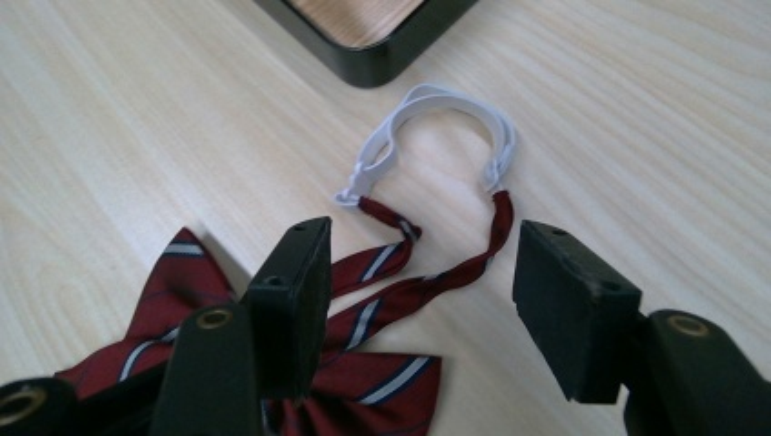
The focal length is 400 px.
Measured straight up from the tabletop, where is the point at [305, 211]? 0.0 cm
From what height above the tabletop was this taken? 16.6 cm
